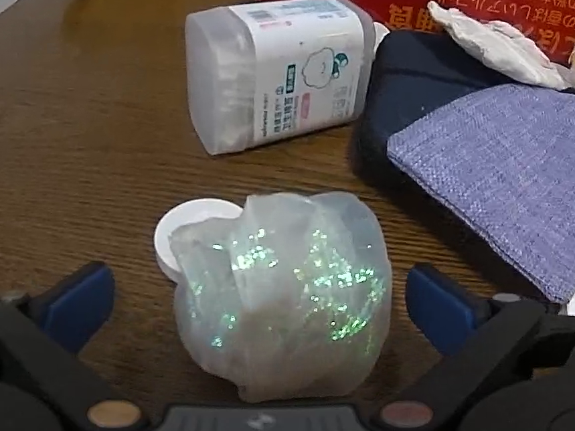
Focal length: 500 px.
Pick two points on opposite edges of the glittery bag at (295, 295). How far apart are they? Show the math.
Physical span ≈ 5.7 cm
Endpoints: (173, 304), (392, 288)
Span in pixels = √((392 − 173)² + (304 − 288)²) = 220 px
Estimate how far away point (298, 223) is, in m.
0.13
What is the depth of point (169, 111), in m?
0.27
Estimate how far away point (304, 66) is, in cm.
22.1
